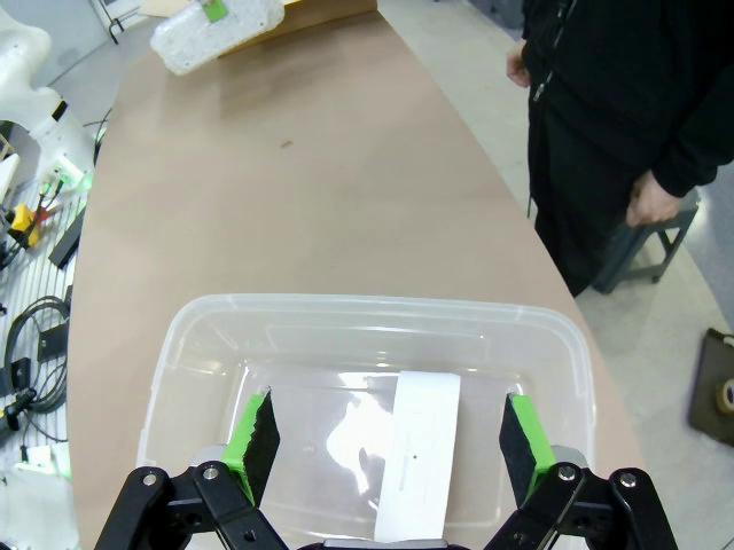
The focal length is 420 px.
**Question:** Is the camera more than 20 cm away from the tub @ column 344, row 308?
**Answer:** yes

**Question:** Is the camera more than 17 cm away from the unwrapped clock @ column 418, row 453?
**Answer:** yes

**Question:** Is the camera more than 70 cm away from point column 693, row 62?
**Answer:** no

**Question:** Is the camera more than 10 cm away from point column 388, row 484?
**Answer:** yes

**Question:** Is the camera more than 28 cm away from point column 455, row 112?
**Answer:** yes

